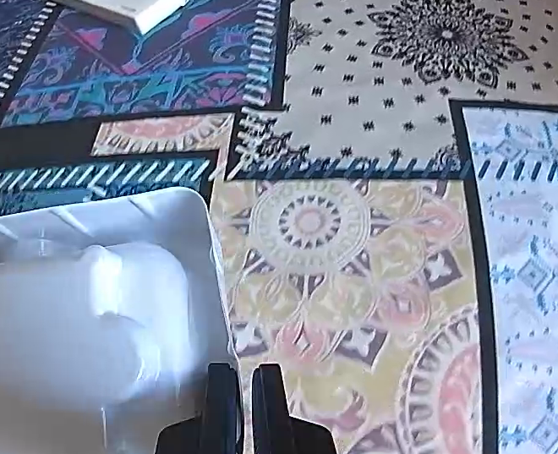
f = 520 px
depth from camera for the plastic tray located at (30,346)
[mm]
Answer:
102 mm
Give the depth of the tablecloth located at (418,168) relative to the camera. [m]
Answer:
0.259 m
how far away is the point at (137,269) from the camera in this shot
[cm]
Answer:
11.3 cm
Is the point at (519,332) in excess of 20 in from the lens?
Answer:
no
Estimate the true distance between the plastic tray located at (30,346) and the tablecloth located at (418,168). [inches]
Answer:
8.2 in
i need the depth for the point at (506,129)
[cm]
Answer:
26.7 cm
